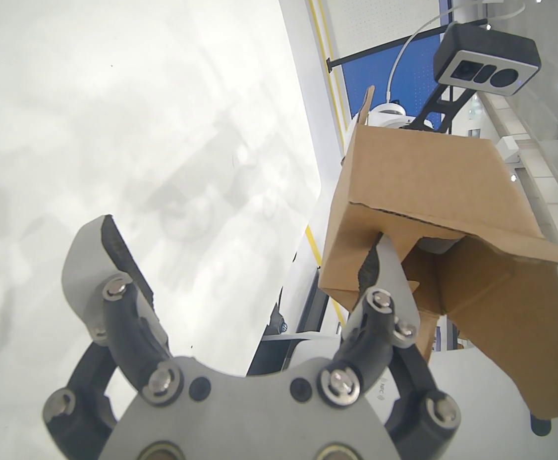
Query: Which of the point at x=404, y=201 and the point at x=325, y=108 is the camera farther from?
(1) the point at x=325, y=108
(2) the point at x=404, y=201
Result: 1
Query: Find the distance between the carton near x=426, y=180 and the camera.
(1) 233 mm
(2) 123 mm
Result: 2
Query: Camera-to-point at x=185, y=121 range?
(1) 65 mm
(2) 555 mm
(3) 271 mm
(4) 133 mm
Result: 3
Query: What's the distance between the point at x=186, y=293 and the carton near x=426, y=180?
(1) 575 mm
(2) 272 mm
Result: 2
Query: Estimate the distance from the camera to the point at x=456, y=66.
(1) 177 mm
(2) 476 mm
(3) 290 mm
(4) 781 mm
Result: 1
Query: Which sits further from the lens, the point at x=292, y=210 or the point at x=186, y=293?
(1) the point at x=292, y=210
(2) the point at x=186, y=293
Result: 1
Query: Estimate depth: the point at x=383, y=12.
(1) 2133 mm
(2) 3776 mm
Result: 1
